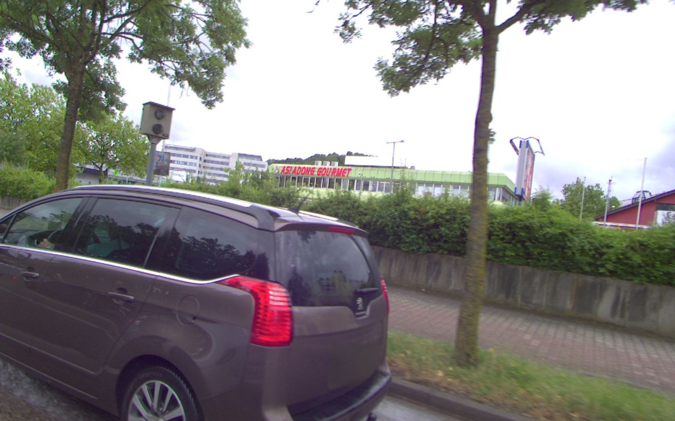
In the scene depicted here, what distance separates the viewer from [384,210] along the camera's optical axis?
464 inches

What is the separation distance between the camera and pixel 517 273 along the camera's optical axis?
10252 mm

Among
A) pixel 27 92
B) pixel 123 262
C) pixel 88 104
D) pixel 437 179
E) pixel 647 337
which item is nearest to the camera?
pixel 123 262

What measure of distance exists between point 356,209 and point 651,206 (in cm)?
4681

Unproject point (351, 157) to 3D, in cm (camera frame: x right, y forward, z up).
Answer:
(192, 6459, 718)

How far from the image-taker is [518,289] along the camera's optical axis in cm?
1021

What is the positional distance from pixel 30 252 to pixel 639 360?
778cm

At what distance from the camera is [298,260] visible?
229 cm

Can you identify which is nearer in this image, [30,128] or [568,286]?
[568,286]

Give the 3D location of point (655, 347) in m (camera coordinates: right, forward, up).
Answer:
(5.32, 7.81, -2.22)

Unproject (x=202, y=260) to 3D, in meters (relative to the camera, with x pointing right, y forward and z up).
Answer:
(-0.76, 2.48, -0.27)

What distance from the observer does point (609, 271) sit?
9622mm

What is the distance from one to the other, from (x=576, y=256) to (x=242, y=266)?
902cm

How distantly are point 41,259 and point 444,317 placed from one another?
667 cm

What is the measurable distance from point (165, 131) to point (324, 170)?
57623mm

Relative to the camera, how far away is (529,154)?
25.2 meters

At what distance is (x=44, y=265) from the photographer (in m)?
3.05

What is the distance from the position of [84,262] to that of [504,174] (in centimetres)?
5557

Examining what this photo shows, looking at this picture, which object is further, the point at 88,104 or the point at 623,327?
the point at 88,104

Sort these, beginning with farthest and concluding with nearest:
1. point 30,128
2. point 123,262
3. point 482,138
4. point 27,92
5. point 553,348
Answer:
point 27,92, point 30,128, point 553,348, point 482,138, point 123,262

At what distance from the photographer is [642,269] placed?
30.2ft

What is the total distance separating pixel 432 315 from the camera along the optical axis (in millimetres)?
8211

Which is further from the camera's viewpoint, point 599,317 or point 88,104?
point 88,104
